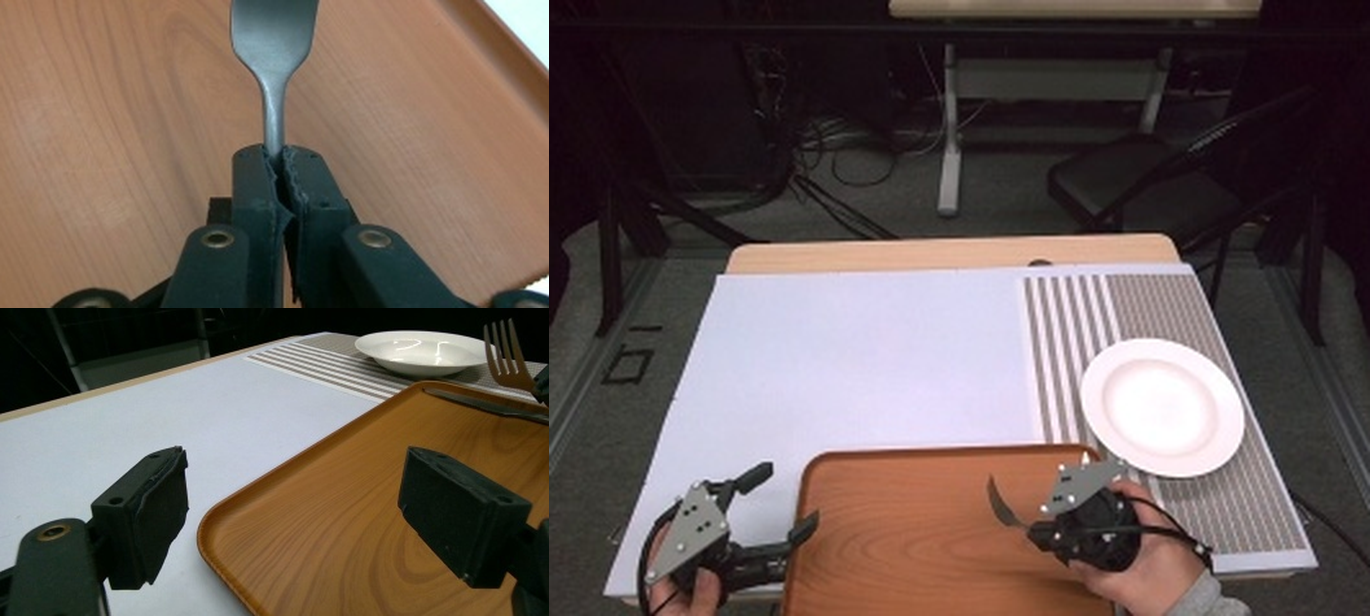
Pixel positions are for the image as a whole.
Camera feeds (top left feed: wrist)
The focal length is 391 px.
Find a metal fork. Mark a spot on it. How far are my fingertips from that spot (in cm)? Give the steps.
Where the fingertips would meet: pixel (272, 183), depth: about 11.2 cm
Metal fork: pixel (277, 20), depth: about 11.1 cm
Ahead = object depth - fingertip depth = 11.1 - 11.2 = -0.1 cm
Right of the fingertips: about 0.1 cm
Down from the fingertips: about -4.7 cm
Distance = sqrt(ahead^2 + right^2 + down^2) = sqrt((-0.1)^2 + 0.1^2 + (-4.7)^2) = 4.7 cm
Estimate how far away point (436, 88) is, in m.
0.172
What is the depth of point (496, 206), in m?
0.154
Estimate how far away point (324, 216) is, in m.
0.076
